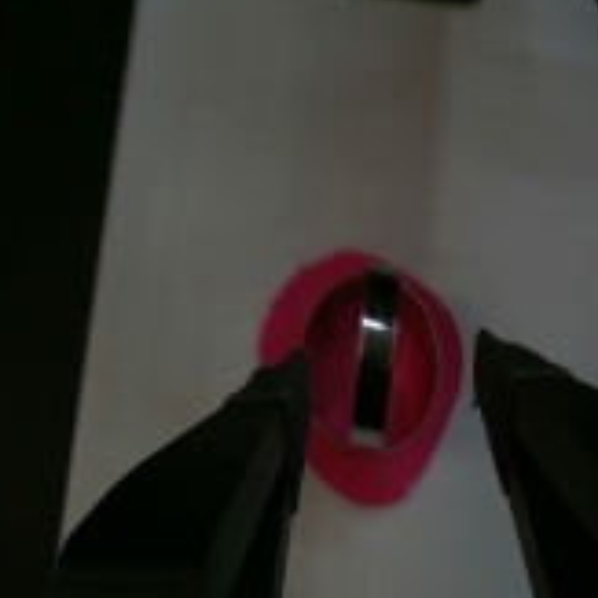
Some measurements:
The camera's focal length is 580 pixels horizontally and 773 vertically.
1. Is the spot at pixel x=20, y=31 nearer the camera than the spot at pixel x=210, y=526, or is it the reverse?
spot at pixel x=210, y=526
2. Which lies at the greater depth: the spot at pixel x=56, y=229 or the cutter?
spot at pixel x=56, y=229
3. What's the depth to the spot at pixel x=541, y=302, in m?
0.268
